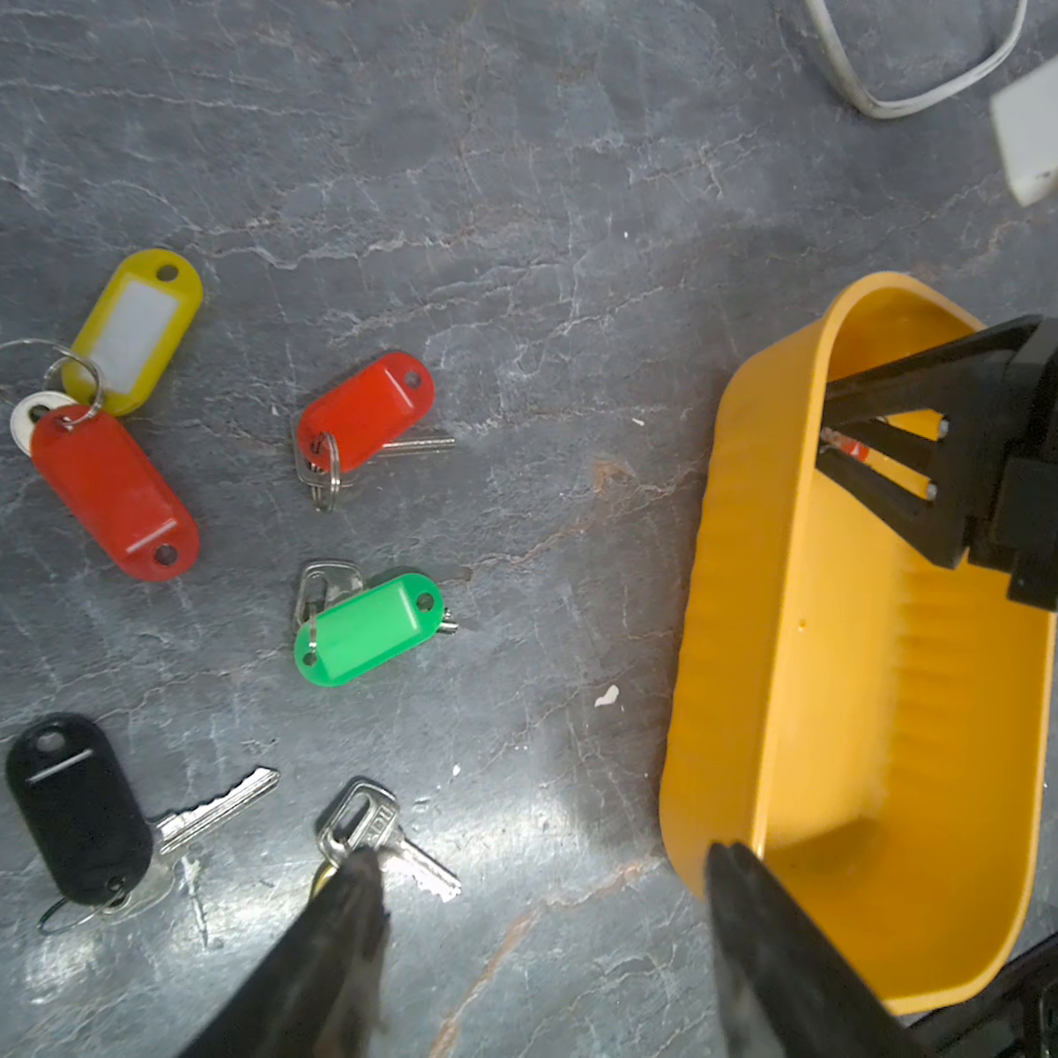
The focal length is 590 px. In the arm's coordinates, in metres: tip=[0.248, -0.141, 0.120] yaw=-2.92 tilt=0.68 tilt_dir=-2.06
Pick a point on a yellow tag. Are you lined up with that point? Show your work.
Yellow tag: at (149, 302)
Spot straight below the gripper: (385, 708)
Gap right in the image ≈ -0.067 m
Gap up in the image ≈ 0.113 m
Image right, in the arm's axes = (cos(yaw), sin(yaw)) = (cos(-2.92), sin(-2.92)) = (-0.976, -0.220)
Image up, in the arm's axes = (-sin(yaw), cos(yaw)) = (0.220, -0.976)
Move = gap right * image right + gap up * image up = -0.067 * (-0.976, -0.220) + 0.113 * (0.220, -0.976) = (0.090, -0.096) m
Target = tip + move = (0.248, -0.141) + (0.090, -0.096) = (0.338, -0.237) m
Length of the move = sqrt(0.090^2 + (-0.096)^2) = 0.132 m
Lined up (within 0.02 m)? 0.132 >= 0.02, so no
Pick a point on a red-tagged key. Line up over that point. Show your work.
Red-tagged key: at (96, 468)
Spot straight below the gripper: (385, 708)
Gap right in the image ≈ -0.078 m
Gap up in the image ≈ 0.069 m
Image right, in the arm's axes = (cos(yaw), sin(yaw)) = (cos(-2.92), sin(-2.92)) = (-0.976, -0.220)
Image up, in the arm's axes = (-sin(yaw), cos(yaw)) = (0.220, -0.976)
Move = gap right * image right + gap up * image up = -0.078 * (-0.976, -0.220) + 0.069 * (0.220, -0.976) = (0.091, -0.050) m
Target = tip + move = (0.248, -0.141) + (0.091, -0.050) = (0.339, -0.191) m
Length of the move = sqrt(0.091^2 + (-0.050)^2) = 0.104 m
Lined up to begin with (within 0.02 m)? 0.104 >= 0.02, so no
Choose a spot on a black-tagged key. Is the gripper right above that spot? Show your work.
Black-tagged key: at (90, 828)
Spot straight below the gripper: (385, 708)
Gap right in the image ≈ -0.078 m
Gap up in the image ≈ -0.020 m
Image right, in the arm's axes = (cos(yaw), sin(yaw)) = (cos(-2.92), sin(-2.92)) = (-0.976, -0.220)
Image up, in the arm's axes = (-sin(yaw), cos(yaw)) = (0.220, -0.976)
Move = gap right * image right + gap up * image up = -0.078 * (-0.976, -0.220) + (-0.020) * (0.220, -0.976) = (0.072, 0.037) m
Target = tip + move = (0.248, -0.141) + (0.072, 0.037) = (0.320, -0.104) m
Length of the move = sqrt(0.072^2 + 0.037^2) = 0.081 m
Lined up (within 0.02 m)? 0.081 >= 0.02, so no
